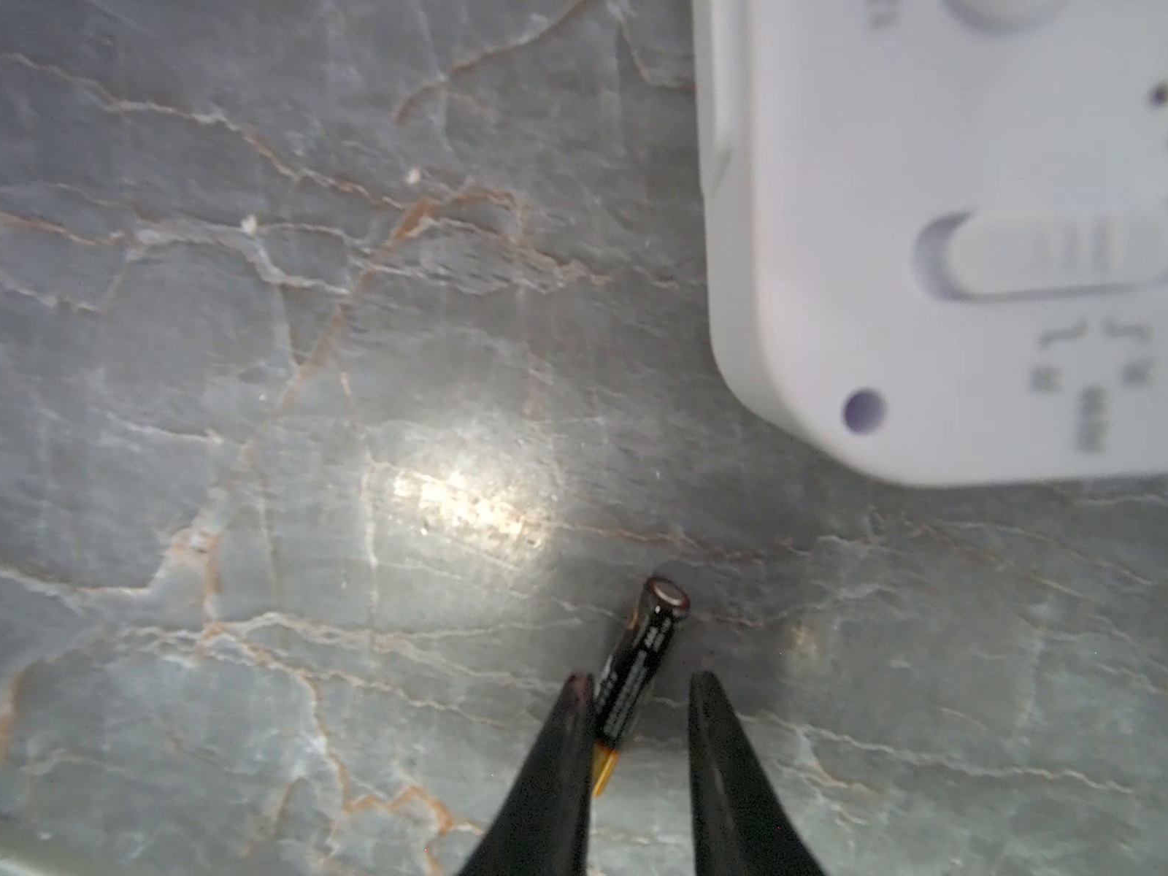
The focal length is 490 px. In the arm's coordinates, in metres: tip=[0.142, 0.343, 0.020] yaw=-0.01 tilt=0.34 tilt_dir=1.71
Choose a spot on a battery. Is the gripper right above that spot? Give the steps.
Battery: pixel (642, 658)
Going straight down, the gripper lands at: (641, 683)
Error right in the picture: about 0.001 m
Error up in the picture: about 0.005 m
Picture right, in the arm's axes = (cos(yaw), sin(yaw)) = (cos(-0.01), sin(-0.01)) = (1.000, -0.010)
Picture up, in the arm's axes = (-sin(yaw), cos(yaw)) = (0.010, 1.000)
Move = error right * picture right + error up * picture up = 0.001 * (1.000, -0.010) + 0.005 * (0.010, 1.000) = (0.001, 0.005) m
New position = tip + move = (0.142, 0.343) + (0.001, 0.005) = (0.143, 0.348) m
Distance to move = sqrt(0.001^2 + 0.005^2) = 0.005 m
Lined up (within 0.02 m)? 0.005 < 0.02, so yes
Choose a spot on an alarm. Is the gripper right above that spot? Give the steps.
Alarm: pixel (1031, 228)
Going straight down, the gripper lands at: (641, 683)
Error right in the picture: about 0.038 m
Error up in the picture: about 0.073 m
Picture right, in the arm's axes = (cos(yaw), sin(yaw)) = (cos(-0.01), sin(-0.01)) = (1.000, -0.010)
Picture up, in the arm's axes = (-sin(yaw), cos(yaw)) = (0.010, 1.000)
Move = error right * picture right + error up * picture up = 0.038 * (1.000, -0.010) + 0.073 * (0.010, 1.000) = (0.039, 0.073) m
New position = tip + move = (0.142, 0.343) + (0.039, 0.073) = (0.181, 0.416) m
Distance to move = sqrt(0.039^2 + 0.073^2) = 0.083 m
Lined up (within 0.02 m)? 0.083 >= 0.02, so no
